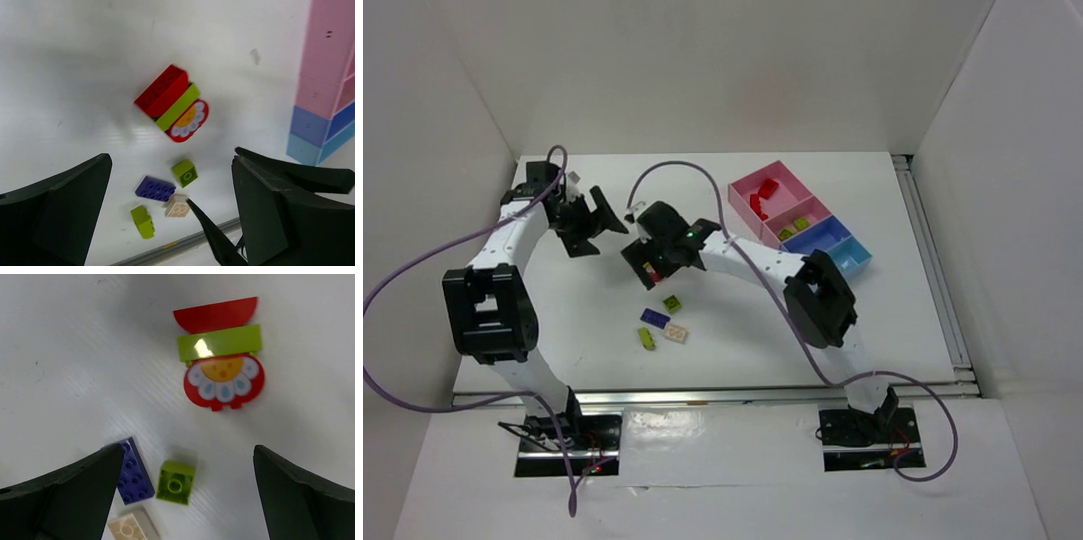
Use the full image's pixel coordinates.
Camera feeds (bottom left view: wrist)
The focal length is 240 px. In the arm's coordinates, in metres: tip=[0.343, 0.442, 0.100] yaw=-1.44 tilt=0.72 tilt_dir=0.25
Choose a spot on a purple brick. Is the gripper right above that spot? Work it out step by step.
Purple brick: pixel (131, 470)
Going straight down, the gripper lands at: (199, 426)
Error right in the picture: about -0.064 m
Error up in the picture: about -0.044 m
Picture right, in the arm's axes = (cos(yaw), sin(yaw)) = (cos(-1.44), sin(-1.44)) = (0.130, -0.991)
Picture up, in the arm's axes = (-sin(yaw), cos(yaw)) = (0.991, 0.130)
Move = error right * picture right + error up * picture up = -0.064 * (0.130, -0.991) + (-0.044) * (0.991, 0.130) = (-0.052, 0.058) m
New position = tip + move = (0.343, 0.442) + (-0.052, 0.058) = (0.291, 0.500) m
Length of the move = sqrt((-0.052)^2 + 0.058^2) = 0.078 m
Lined up (within 0.02 m)? 0.078 >= 0.02, so no
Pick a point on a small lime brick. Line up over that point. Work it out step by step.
Small lime brick: pixel (175, 483)
Going straight down, the gripper lands at: (199, 426)
Error right in the picture: about -0.020 m
Error up in the picture: about -0.052 m
Picture right, in the arm's axes = (cos(yaw), sin(yaw)) = (cos(-1.44), sin(-1.44)) = (0.130, -0.991)
Picture up, in the arm's axes = (-sin(yaw), cos(yaw)) = (0.991, 0.130)
Move = error right * picture right + error up * picture up = -0.020 * (0.130, -0.991) + (-0.052) * (0.991, 0.130) = (-0.054, 0.013) m
New position = tip + move = (0.343, 0.442) + (-0.054, 0.013) = (0.289, 0.455) m
Length of the move = sqrt((-0.054)^2 + 0.013^2) = 0.056 m
Lined up before moving (within 0.02 m)? 0.056 >= 0.02, so no
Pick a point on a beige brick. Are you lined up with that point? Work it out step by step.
Beige brick: pixel (133, 535)
Going straight down, the gripper lands at: (199, 426)
Error right in the picture: about -0.061 m
Error up in the picture: about -0.106 m
Picture right, in the arm's axes = (cos(yaw), sin(yaw)) = (cos(-1.44), sin(-1.44)) = (0.130, -0.991)
Picture up, in the arm's axes = (-sin(yaw), cos(yaw)) = (0.991, 0.130)
Move = error right * picture right + error up * picture up = -0.061 * (0.130, -0.991) + (-0.106) * (0.991, 0.130) = (-0.113, 0.047) m
New position = tip + move = (0.343, 0.442) + (-0.113, 0.047) = (0.230, 0.489) m
Length of the move = sqrt((-0.113)^2 + 0.047^2) = 0.122 m
Lined up (within 0.02 m)? 0.122 >= 0.02, so no
